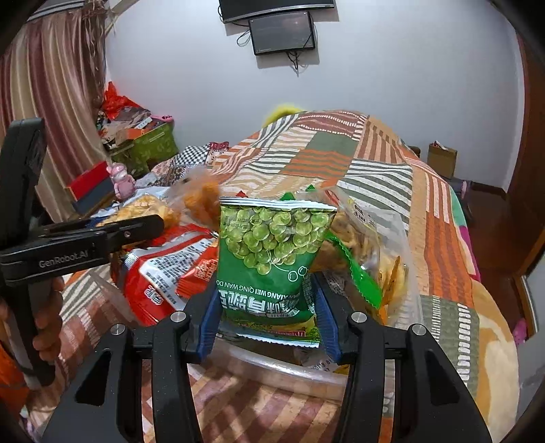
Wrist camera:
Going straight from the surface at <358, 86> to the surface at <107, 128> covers 78.9 inches.
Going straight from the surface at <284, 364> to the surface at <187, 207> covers 6.5 inches.
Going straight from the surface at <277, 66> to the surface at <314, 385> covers 60.2 inches.
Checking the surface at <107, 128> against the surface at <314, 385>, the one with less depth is the surface at <314, 385>.
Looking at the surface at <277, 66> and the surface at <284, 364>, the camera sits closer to the surface at <284, 364>.
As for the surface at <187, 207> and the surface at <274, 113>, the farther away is the surface at <274, 113>.
